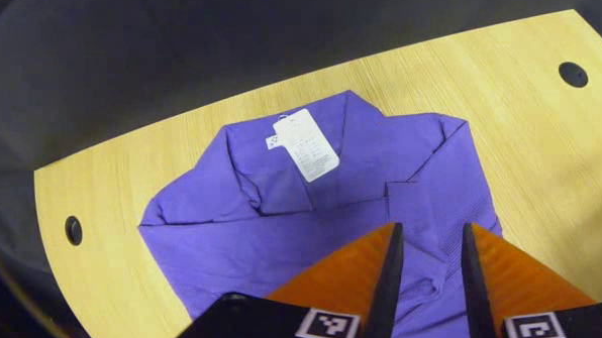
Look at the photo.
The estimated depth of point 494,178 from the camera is 34.9 cm.
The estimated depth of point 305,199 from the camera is 39.6 cm.
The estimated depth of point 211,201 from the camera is 42.4 cm.
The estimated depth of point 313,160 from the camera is 40.9 cm.
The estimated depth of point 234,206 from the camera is 41.3 cm.
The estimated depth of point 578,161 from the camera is 32.2 cm.
